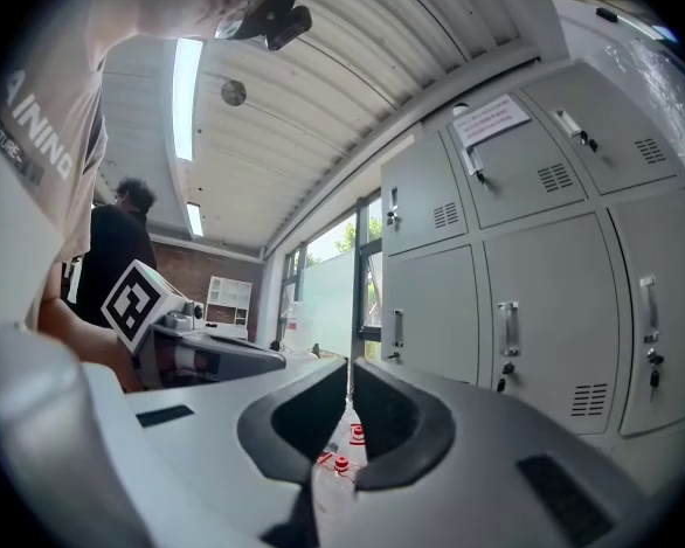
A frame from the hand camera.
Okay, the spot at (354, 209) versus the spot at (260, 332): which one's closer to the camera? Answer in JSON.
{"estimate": "spot at (354, 209)"}
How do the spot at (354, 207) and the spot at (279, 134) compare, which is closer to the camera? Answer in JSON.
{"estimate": "spot at (279, 134)"}
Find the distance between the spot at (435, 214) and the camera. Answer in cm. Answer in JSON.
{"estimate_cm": 45}
